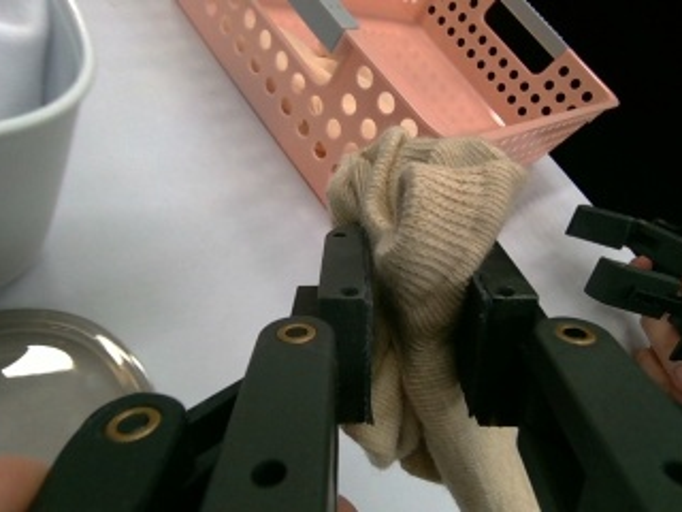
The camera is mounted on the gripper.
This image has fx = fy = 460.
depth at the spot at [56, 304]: 15.4 cm.
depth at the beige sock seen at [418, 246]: 8.6 cm.
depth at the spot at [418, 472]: 11.1 cm.
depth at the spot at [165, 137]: 21.7 cm.
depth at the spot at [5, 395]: 13.1 cm.
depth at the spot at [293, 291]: 20.6 cm.
